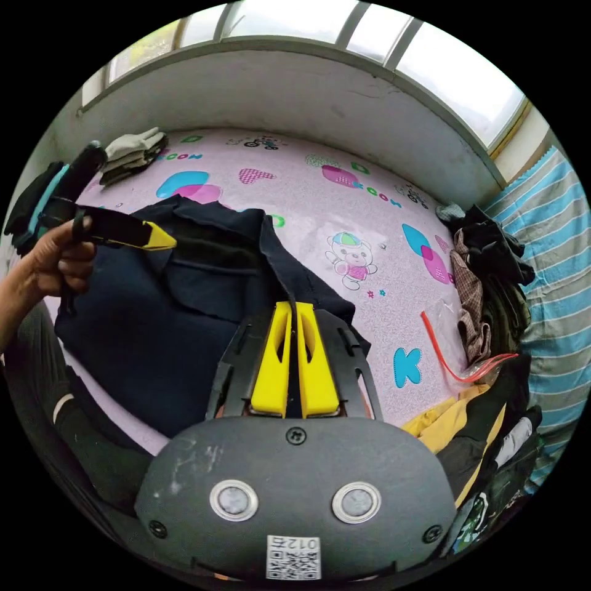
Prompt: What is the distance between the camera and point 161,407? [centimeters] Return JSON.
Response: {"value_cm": 17.7}

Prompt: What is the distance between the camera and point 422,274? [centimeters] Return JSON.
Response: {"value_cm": 43.7}

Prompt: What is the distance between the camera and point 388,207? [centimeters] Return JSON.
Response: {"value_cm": 52.9}

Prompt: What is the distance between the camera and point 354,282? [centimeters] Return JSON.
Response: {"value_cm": 35.8}

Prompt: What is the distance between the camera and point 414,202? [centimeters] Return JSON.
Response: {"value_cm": 63.9}

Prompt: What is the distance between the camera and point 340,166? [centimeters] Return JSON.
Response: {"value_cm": 57.3}

